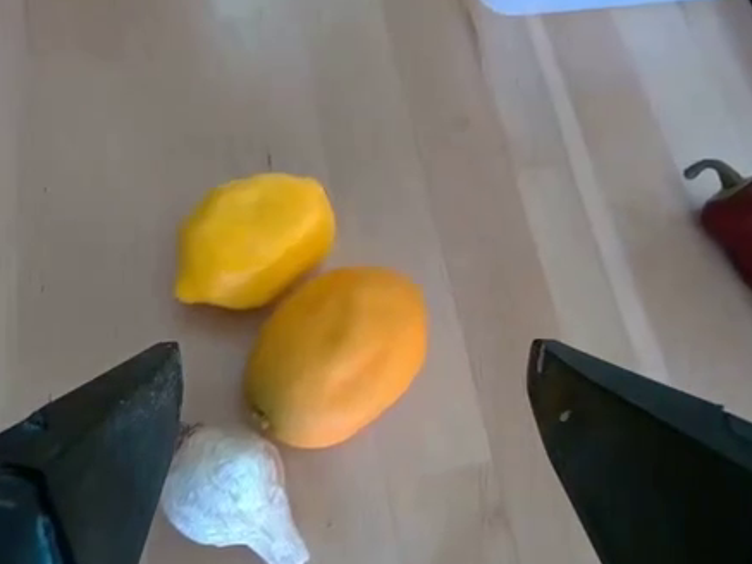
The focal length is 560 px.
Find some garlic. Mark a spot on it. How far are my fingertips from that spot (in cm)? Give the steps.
Where the fingertips would meet: at (351, 370), depth ≈ 10.9 cm
Garlic: at (224, 497), depth ≈ 17.9 cm
Ahead = object depth - fingertip depth = 17.9 - 10.9 = 7.0 cm
Right of the fingertips ≈ -3.4 cm
Down from the fingertips ≈ 5.3 cm
Total distance = √(ahead² + right² + down²) = √(7.0² + (-3.4)² + 5.3²) = 9.4 cm
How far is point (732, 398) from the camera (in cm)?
25.3
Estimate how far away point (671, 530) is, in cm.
7.0
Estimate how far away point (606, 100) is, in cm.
30.4
